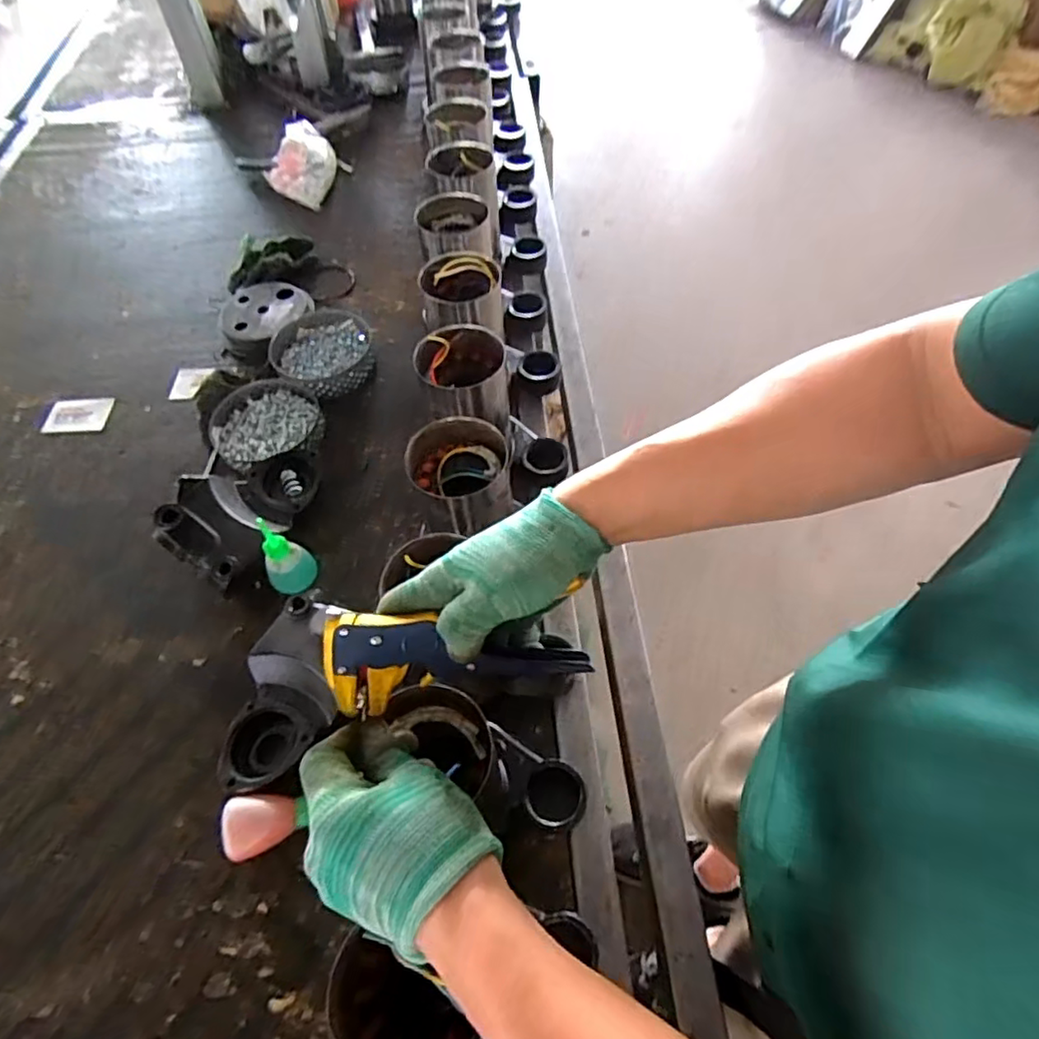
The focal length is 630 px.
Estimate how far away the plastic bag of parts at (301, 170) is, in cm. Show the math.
Edges: (317, 129), (285, 198)
True span ≈ 13.1 cm
Apparent span = √((317 - 285)² + (198 - 129)²) = 76 px
Distance = focal length × true span / apparent span = 630 × 13.1 / 76 = 108.6 cm
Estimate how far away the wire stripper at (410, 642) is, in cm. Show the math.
Edges: (322, 665), (592, 665)
True span ≈ 17.6 cm
Apparent span = 592 - 322 = 270 px
Distance = focal length × true span / apparent span = 630 × 17.6 / 270 = 41.1 cm
